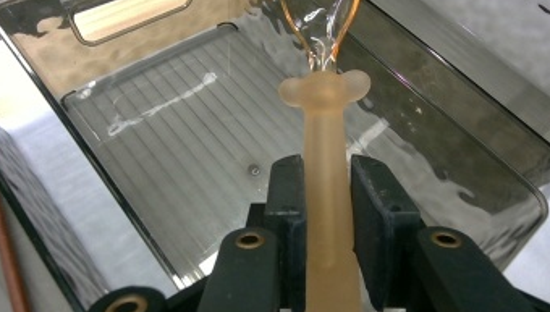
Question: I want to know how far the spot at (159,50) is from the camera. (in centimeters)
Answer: 28.2

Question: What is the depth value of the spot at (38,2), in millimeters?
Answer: 204

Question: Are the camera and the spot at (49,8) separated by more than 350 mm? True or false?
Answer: False.

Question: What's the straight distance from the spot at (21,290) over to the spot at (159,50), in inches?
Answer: 7.2

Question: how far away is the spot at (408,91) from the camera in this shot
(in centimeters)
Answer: 18.9

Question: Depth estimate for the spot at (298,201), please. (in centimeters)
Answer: 8.0

